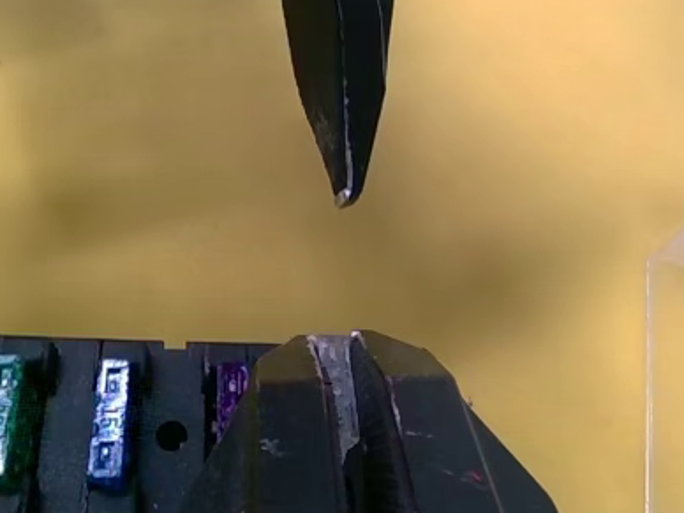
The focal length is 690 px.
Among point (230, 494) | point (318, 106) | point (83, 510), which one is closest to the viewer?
point (230, 494)

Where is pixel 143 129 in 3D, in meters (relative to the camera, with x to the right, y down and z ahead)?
(-0.051, -0.033, 0.176)

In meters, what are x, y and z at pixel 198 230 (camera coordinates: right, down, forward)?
(-0.034, -0.006, 0.163)

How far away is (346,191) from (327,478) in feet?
0.247

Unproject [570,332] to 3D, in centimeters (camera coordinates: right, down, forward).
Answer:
(5.4, 1.8, 17.1)

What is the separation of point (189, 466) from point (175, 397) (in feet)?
0.042

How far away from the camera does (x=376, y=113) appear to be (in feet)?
0.434

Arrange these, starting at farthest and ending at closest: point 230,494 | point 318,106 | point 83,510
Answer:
point 318,106 > point 83,510 > point 230,494

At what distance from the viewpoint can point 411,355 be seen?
0.090 metres

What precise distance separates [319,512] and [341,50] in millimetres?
92

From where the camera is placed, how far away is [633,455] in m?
0.156

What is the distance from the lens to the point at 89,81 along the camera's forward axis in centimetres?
18.1

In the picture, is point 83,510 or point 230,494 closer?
point 230,494

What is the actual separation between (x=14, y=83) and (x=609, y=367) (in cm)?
16.5

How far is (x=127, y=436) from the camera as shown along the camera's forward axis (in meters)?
0.105

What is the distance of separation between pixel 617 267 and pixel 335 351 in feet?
0.356

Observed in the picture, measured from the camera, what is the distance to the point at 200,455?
109mm

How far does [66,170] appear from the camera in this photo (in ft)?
0.541

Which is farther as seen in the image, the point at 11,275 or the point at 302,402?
the point at 11,275

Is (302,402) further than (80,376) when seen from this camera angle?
No

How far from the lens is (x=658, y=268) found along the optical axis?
7.35 inches

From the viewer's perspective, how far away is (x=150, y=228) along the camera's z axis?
0.161 m

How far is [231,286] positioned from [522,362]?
7.0 centimetres
